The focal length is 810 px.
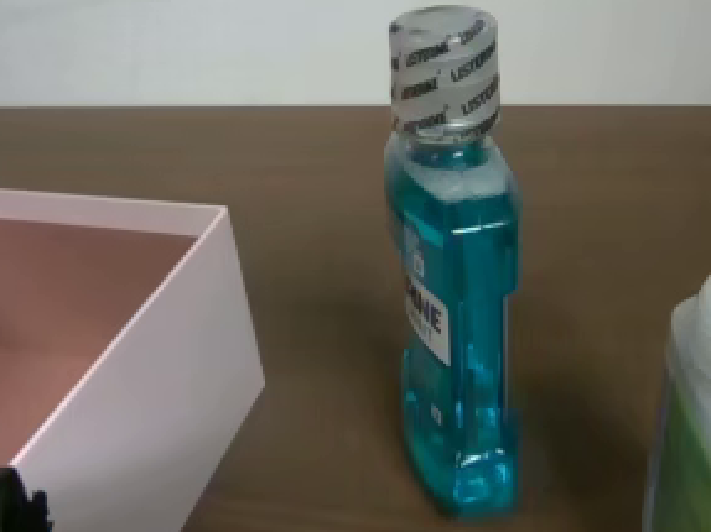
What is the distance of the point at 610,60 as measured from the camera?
0.58m

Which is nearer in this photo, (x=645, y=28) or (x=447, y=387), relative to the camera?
(x=447, y=387)

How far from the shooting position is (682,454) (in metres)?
0.20

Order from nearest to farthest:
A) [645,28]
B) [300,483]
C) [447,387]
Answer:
[447,387]
[300,483]
[645,28]

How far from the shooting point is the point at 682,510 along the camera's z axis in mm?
205

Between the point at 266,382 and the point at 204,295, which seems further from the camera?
the point at 266,382

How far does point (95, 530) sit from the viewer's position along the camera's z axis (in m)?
0.25

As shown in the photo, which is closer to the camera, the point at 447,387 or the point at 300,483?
the point at 447,387

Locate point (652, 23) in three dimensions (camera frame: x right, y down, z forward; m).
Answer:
(0.215, -0.175, 0.555)

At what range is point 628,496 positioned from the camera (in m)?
0.30

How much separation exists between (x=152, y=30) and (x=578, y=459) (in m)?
0.49

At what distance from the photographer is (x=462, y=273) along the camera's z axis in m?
0.23

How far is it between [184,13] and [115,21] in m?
0.06

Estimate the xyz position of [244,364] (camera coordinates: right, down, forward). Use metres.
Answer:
(-0.047, 0.042, 0.356)

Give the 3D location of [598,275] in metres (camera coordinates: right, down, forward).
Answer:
(0.127, 0.005, 0.413)

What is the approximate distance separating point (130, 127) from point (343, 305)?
0.32 metres

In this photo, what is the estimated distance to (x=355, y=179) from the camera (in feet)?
1.75

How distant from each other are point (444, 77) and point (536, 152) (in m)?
0.34

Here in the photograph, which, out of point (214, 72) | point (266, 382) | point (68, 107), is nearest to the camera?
point (266, 382)

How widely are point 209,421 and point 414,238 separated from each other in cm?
12.9

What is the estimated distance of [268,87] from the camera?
0.65 m

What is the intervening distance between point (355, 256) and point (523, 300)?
10.1 centimetres

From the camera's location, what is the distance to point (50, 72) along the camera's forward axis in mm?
683
